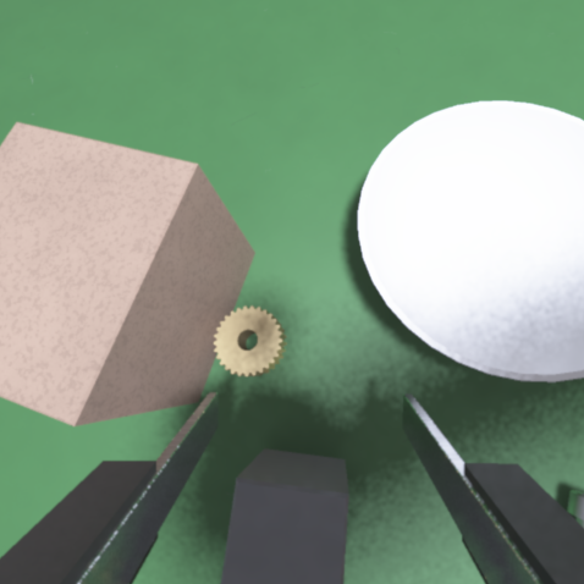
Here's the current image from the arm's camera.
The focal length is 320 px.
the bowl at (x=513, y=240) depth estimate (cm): 18.7
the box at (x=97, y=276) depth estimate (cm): 11.4
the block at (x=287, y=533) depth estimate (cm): 12.2
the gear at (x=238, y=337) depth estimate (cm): 18.2
